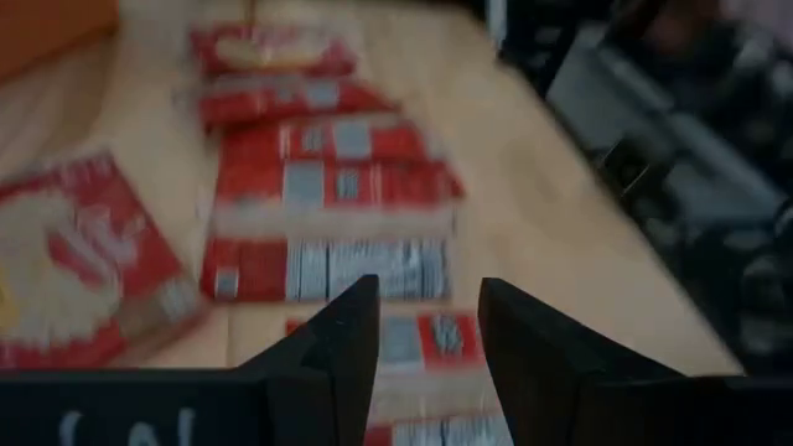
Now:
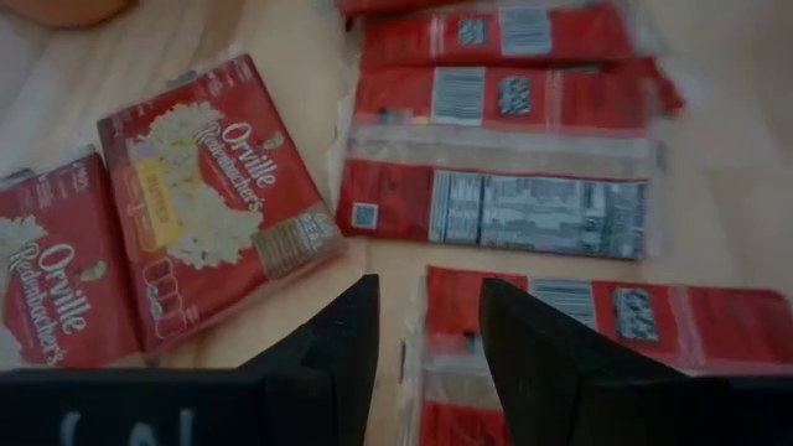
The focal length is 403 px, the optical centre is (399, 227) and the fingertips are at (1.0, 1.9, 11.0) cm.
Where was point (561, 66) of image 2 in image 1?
[380, 165]
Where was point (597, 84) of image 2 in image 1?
[406, 177]
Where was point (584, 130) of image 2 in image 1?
[399, 208]
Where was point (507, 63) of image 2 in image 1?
[341, 163]
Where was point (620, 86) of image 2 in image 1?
[422, 178]
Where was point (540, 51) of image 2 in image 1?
[365, 155]
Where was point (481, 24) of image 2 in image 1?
[319, 136]
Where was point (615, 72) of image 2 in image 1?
[418, 170]
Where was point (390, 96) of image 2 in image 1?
[247, 186]
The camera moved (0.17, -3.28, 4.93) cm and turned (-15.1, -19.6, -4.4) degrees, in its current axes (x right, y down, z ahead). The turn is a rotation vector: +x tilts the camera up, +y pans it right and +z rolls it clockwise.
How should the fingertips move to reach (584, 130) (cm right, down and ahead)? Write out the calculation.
Match in image 1: (399, 208)
Lens distortion: small
Without the rotation = (399, 208) rotated by (15.1, 19.6, 4.4) degrees = (553, 98)
Disparity in y = 98 - 130 = -32 px
Pixels from centre = 98 - 227 = -129 px
Depth = (focal length * move down - pixels from centre * move ahead) / disparity = (403 * (-3.28) - (-129) * 4.93) / (-32) = (-1321.84 - (-635.97)) / (-32) = -685.87 / (-32) = 21.4 cm
Right of the camera = (x - centre x) * depth / focal length = (584 - 399) * 21.4 / 403 = 9.8 cm
Down from the camera = (y - centre y) * depth / focal length = (130 - 227) * 21.4 / 403 = -5.2 cm
From the fingertips = (right, down, depth) - fingertips = (9.8, -5.2, 21.4) - (1.0, 1.9, 11.0) = (8.8, -7.1, 10.4) cm
Between the fingers? no
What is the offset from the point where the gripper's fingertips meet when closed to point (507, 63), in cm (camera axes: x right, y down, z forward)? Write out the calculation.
Match in image 1: (341, 163)
Lens distortion: small
Without the rotation = (341, 163) rotated by (15.1, 19.6, 4.4) degrees = (492, 45)
Disparity in y = 45 - 63 = -18 px
Pixels from centre = 45 - 227 = -182 px
Depth = (focal length * move down - pixels from centre * move ahead) / disparity = (403 * (-3.28) - (-182) * 4.93) / (-18) = (-1321.84 - (-897.26)) / (-18) = -424.58 / (-18) = 23.6 cm
Right of the camera = (x - centre x) * depth / focal length = (507 - 399) * 23.6 / 403 = 6.3 cm
Down from the camera = (y - centre y) * depth / focal length = (63 - 227) * 23.6 / 403 = -9.6 cm
From the fingertips = (right, down, depth) - fingertips = (6.3, -9.6, 23.6) - (1.0, 1.9, 11.0) = (5.3, -11.5, 12.6) cm
Between the fingers? no
